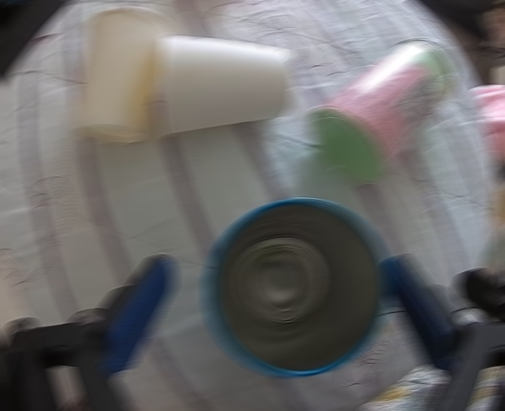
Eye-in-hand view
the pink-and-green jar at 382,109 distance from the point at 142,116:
16.2cm
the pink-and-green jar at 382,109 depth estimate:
15.5cm
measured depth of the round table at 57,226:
18.8cm
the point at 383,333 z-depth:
19.5cm
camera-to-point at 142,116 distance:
17.8cm
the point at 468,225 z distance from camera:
21.4cm
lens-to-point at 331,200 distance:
20.8cm
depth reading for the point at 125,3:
22.2cm
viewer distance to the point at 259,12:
23.0cm
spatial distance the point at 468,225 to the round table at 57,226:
37.2cm
